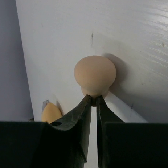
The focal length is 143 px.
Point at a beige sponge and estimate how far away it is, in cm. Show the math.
Pixel: (95, 79)
Opposite edges: (81, 88), (112, 62)
Size in pixels = √((112 - 81)² + (88 - 62)²) = 40 px
Physical size ≈ 3.6 cm
Distance from the camera = focal length · physical size / size in pixels = 143 · 3.6 / 40 = 12.9 cm
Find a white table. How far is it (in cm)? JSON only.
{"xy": [162, 48], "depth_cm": 10.0}
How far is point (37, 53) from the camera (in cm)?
31.1
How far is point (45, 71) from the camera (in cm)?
29.9
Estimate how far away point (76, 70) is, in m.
0.124
